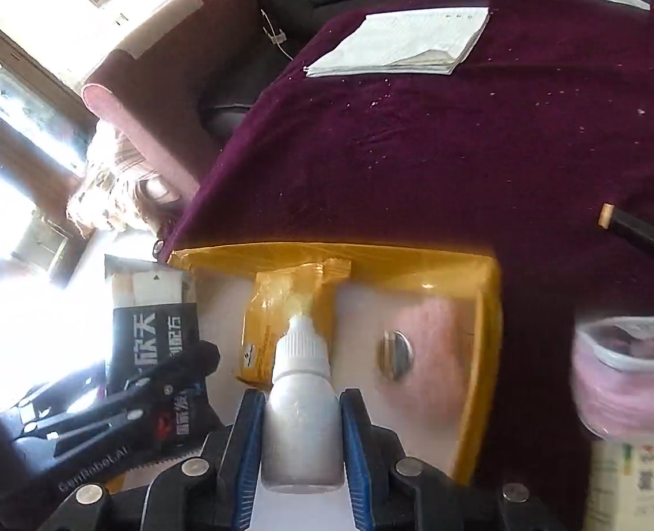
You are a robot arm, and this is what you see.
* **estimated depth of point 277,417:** 10.0 cm.
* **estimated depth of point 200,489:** 6.5 cm.
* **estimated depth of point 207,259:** 23.8 cm.
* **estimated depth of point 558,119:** 21.3 cm.
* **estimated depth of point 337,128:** 31.6 cm.
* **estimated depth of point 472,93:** 26.5 cm.
